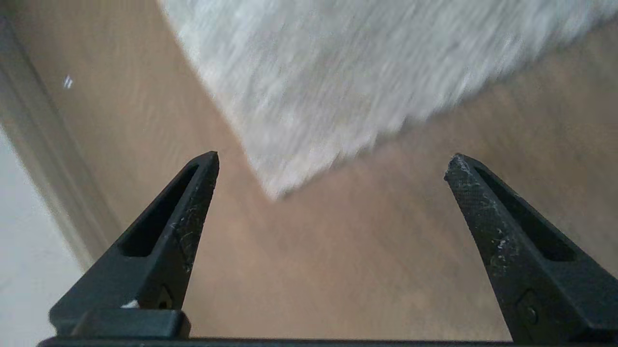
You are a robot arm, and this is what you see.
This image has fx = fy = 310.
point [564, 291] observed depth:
6.3cm
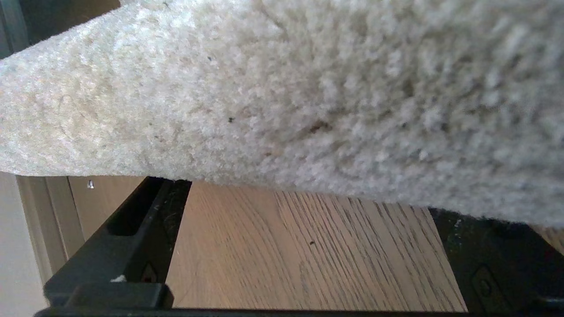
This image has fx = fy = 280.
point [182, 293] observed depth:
30.4cm
